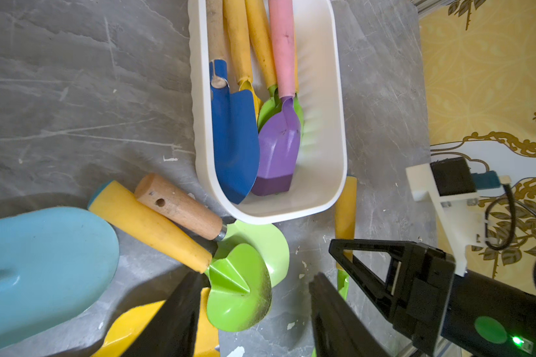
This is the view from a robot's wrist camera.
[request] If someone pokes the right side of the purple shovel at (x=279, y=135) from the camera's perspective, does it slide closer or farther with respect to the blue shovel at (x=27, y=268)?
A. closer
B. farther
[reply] A. closer
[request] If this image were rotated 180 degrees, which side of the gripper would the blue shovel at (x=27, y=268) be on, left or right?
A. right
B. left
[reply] A. right
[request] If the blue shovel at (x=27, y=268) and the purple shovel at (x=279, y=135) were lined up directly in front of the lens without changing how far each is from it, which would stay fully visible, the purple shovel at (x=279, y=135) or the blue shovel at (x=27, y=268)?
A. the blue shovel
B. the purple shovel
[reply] A. the blue shovel
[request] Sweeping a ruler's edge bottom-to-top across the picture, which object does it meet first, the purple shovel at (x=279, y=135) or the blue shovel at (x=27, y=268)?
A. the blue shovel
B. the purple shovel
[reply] A. the blue shovel
